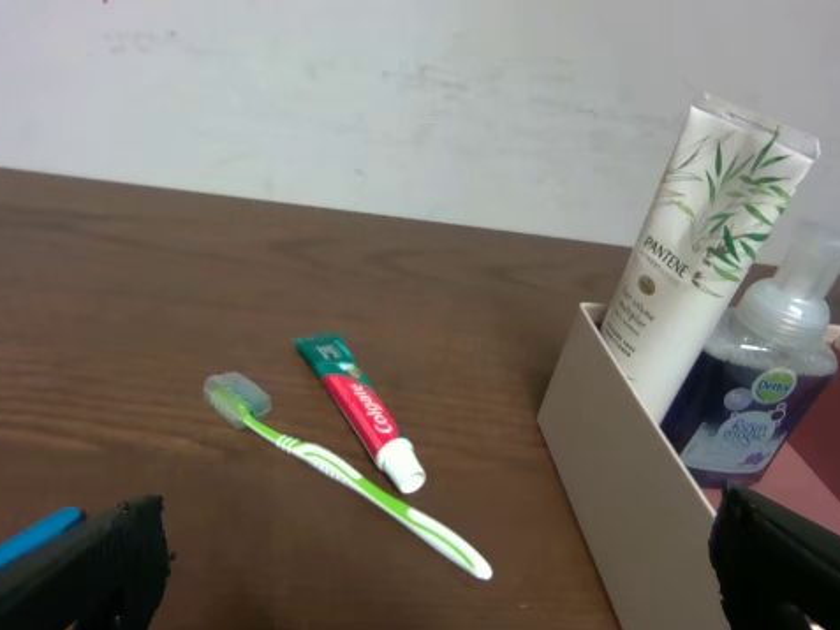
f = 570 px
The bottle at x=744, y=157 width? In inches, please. 2.1in
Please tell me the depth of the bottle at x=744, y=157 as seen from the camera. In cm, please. 23.8cm
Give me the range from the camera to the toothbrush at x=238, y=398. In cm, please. 32.6cm
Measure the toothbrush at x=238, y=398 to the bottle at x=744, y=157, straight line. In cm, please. 28.0cm
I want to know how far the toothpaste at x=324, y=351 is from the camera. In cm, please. 37.6cm
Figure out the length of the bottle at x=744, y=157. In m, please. 0.125m
